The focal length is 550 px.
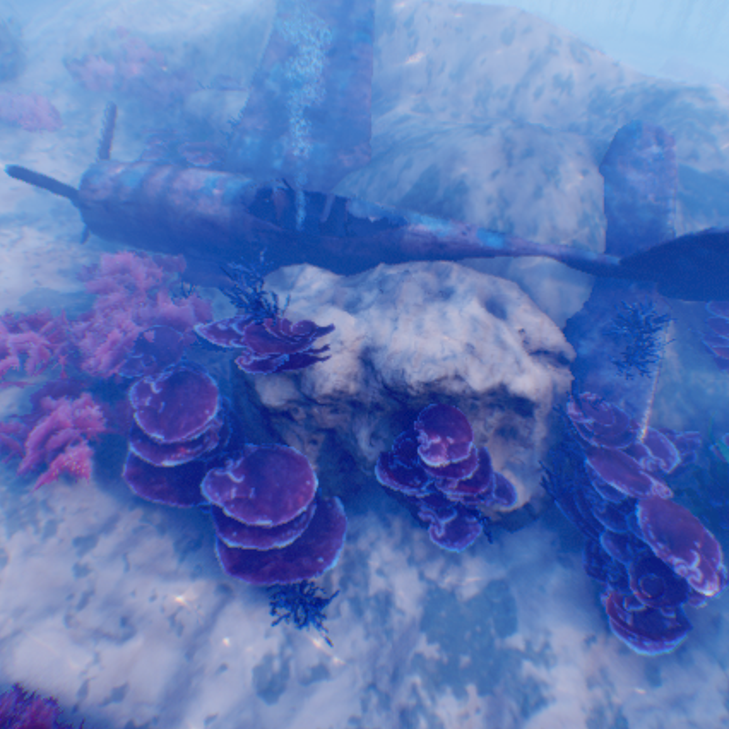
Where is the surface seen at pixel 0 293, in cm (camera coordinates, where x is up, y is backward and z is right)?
(113, -885, -562)

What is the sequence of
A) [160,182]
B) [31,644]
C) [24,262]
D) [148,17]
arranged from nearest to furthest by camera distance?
[31,644], [160,182], [24,262], [148,17]

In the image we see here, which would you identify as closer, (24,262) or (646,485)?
(646,485)

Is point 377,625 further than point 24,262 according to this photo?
No

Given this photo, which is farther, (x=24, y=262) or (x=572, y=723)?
(x=24, y=262)

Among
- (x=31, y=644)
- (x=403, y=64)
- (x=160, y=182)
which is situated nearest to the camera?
(x=31, y=644)

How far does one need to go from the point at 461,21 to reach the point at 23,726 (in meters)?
14.0

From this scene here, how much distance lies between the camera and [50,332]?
8.13 meters

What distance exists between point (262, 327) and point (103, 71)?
481 inches

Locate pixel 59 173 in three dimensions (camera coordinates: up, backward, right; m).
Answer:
(4.15, -12.09, -6.54)

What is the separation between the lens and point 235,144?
10334 millimetres

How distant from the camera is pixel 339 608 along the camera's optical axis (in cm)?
621

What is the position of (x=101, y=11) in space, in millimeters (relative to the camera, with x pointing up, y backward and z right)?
(10726, -16677, -7888)

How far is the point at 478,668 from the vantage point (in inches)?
232

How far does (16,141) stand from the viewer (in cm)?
1269

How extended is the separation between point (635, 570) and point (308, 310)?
14.9ft

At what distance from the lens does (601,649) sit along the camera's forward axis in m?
5.91

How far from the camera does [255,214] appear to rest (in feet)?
27.7

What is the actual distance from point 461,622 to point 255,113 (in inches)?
367

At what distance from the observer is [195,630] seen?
5.88 meters

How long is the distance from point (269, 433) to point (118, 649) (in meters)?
2.56

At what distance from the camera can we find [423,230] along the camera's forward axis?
25.9 ft

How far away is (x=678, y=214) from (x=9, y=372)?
33.4 feet
